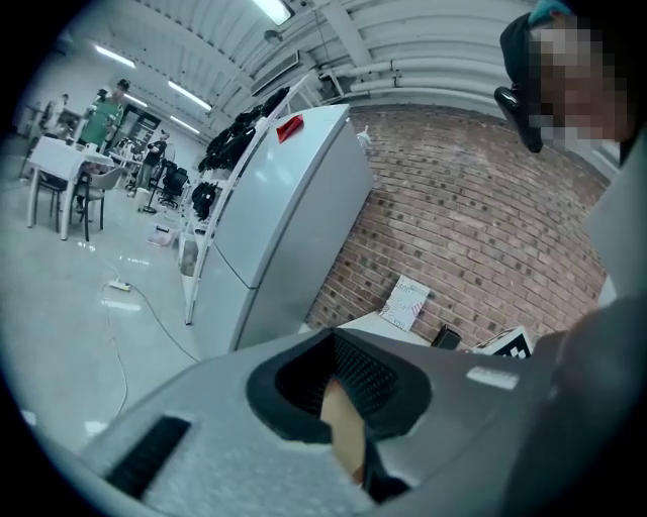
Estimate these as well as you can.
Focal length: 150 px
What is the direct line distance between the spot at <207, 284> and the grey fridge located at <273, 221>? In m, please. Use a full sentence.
The real-world distance between the spot at <207, 284> and the grey fridge located at <273, 221> is approximately 0.597m.
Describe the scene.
This is a fisheye view of a bright indoor workspace with a glossy pale floor and strip lights on the ceiling. A tall fridge stands near a brick wall, with a rack of dark items beside it. People, tables and chairs are visible in the background on the left, and a person with a blurred face is at the upper right.
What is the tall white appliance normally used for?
Keeping food and drinks cold
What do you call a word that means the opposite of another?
An antonym
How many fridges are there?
There is one fridge.
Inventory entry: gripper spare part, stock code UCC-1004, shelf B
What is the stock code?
UCC-1004
